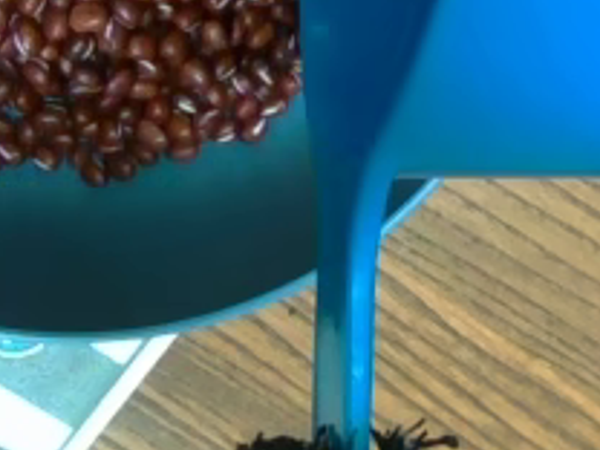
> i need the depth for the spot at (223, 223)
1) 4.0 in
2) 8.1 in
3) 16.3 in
2)
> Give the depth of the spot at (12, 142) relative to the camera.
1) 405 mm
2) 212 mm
2)
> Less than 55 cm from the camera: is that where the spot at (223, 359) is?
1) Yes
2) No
1)
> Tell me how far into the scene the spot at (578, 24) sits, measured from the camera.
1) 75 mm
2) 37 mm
1)
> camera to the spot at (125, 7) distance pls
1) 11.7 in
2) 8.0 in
2)
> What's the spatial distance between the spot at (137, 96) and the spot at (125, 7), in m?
0.021 m.
